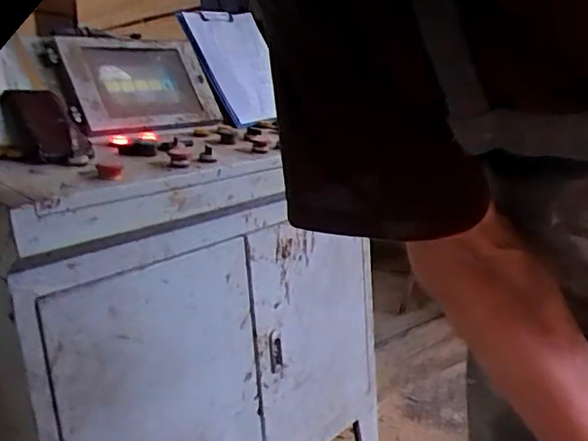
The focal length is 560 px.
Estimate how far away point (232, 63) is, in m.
1.297
